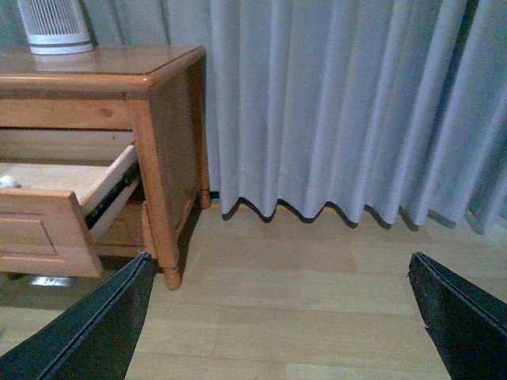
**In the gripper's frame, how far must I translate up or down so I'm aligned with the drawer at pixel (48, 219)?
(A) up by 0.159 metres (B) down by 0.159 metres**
(B)

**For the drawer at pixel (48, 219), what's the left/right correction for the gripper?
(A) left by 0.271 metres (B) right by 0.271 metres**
(A)

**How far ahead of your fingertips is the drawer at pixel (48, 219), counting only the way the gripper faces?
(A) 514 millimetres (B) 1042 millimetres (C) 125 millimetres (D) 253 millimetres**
(D)

